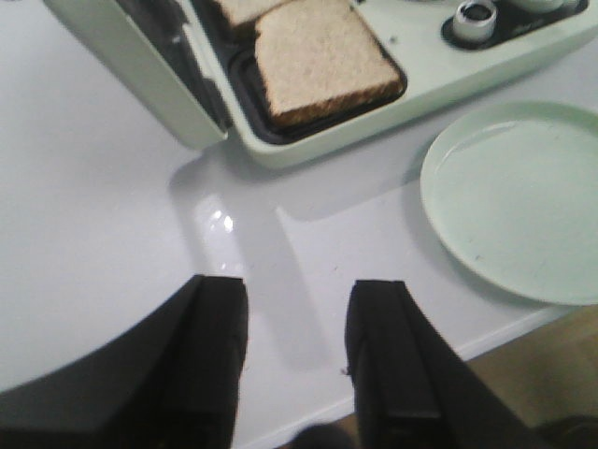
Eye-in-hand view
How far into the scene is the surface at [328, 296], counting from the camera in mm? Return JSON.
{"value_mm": 357}
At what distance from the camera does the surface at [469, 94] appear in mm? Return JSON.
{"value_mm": 399}
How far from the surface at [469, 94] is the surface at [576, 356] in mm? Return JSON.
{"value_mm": 900}
